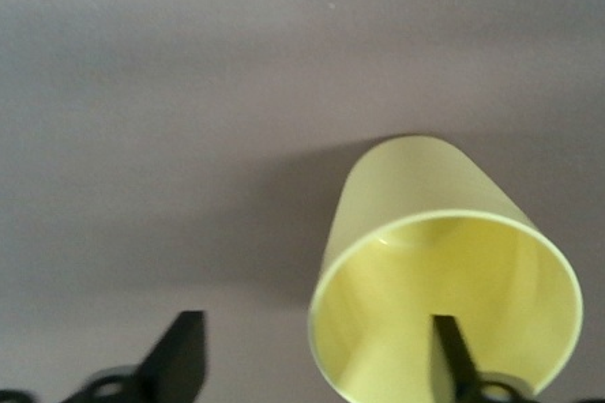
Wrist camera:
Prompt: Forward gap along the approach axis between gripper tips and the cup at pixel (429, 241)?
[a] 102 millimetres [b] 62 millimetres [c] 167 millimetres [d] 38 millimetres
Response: [b] 62 millimetres

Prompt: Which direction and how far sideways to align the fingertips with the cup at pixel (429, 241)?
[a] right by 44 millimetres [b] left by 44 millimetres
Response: [a] right by 44 millimetres

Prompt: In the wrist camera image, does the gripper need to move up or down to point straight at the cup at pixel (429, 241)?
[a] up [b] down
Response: [a] up

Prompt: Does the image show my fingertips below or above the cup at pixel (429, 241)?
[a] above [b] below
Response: [b] below

